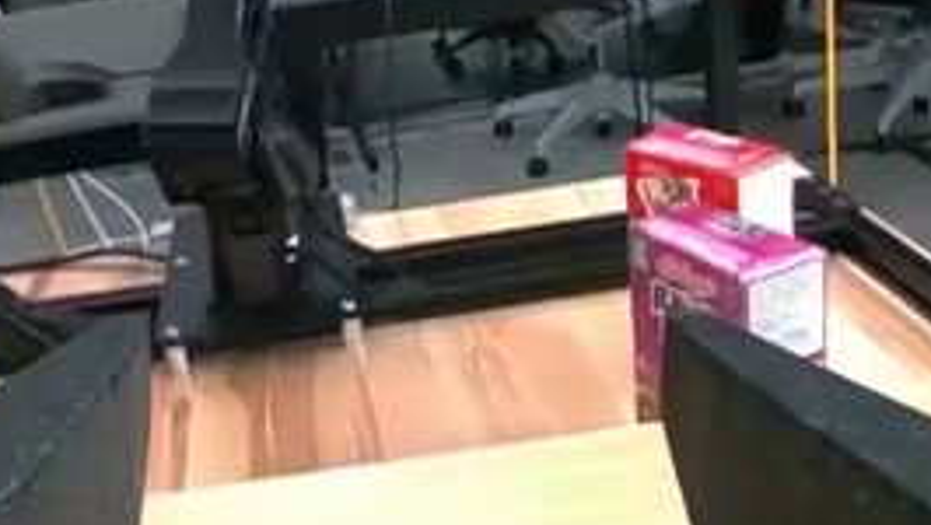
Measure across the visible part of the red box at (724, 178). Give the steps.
True span ≈ 8.0 cm
Edges: (629, 169), (793, 185)
Span in the image = √((793 - 629)² + (185 - 169)²) = 165 px
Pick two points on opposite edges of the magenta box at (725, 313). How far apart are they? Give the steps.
True span ≈ 7.9 cm
Edges: (635, 313), (824, 313)
Span in the image = 824 - 635 = 189 px
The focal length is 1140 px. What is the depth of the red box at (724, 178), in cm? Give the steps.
Depth = focal length × true span / span in the image = 1140 × 8.0 / 165 = 55.3 cm
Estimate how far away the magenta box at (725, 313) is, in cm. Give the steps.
Depth = focal length × true span / span in the image = 1140 × 7.9 / 189 = 47.7 cm
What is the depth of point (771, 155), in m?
0.561
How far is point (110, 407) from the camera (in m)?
0.087
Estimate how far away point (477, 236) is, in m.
0.782
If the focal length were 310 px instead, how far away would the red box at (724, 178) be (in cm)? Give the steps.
Depth = focal length × true span / span in the image = 310 × 8.0 / 165 = 15.0 cm
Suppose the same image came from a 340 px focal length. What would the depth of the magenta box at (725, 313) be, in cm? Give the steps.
Depth = focal length × true span / span in the image = 340 × 7.9 / 189 = 14.2 cm
